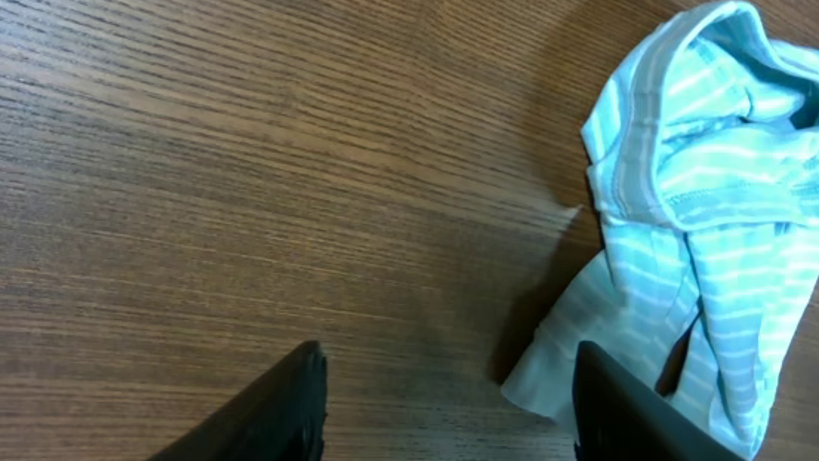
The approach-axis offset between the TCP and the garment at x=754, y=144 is 130 mm.
